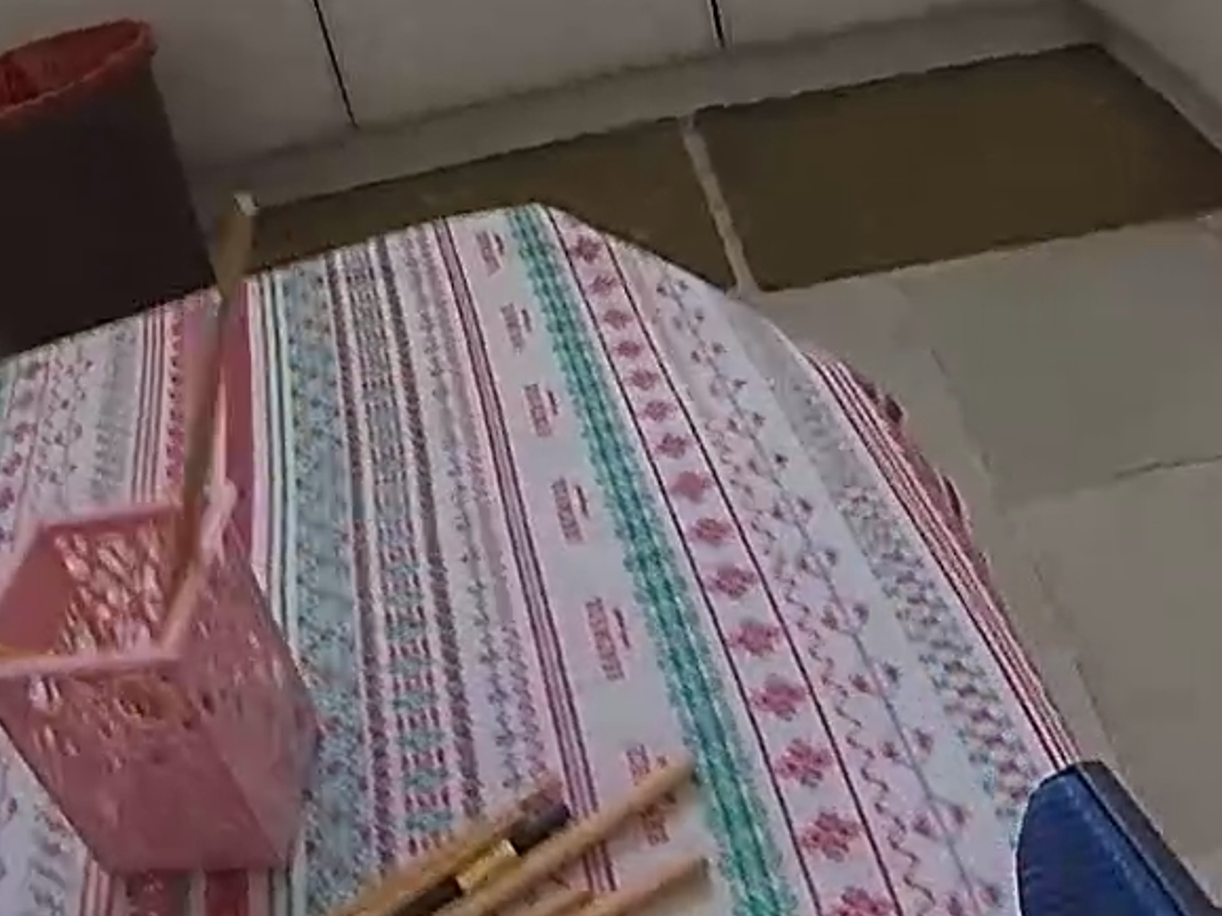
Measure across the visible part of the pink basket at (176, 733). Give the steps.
Physical span ≈ 12.3 cm
Edges: (74, 517), (214, 868)
Span in pixels = √((214 - 74)² + (868 - 517)²) = 378 px
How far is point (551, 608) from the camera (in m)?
0.471
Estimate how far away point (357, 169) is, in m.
1.433
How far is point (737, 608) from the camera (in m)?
0.446
